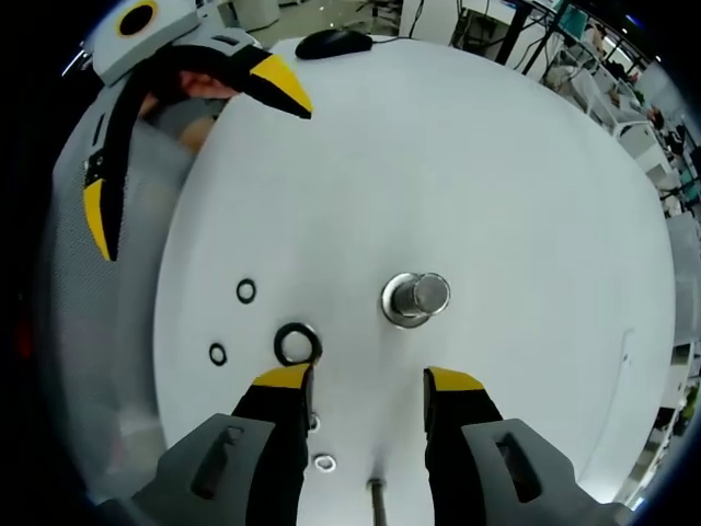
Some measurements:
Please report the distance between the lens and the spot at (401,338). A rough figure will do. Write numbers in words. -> Sixteen centimetres
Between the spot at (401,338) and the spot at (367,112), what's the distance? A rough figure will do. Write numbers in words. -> Twenty-one centimetres
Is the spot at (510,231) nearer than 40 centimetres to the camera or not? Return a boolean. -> True
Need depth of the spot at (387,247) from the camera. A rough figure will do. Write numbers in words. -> Seventeen centimetres
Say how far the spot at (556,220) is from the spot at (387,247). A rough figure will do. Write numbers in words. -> Nineteen centimetres
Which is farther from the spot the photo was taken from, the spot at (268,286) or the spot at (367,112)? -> The spot at (367,112)
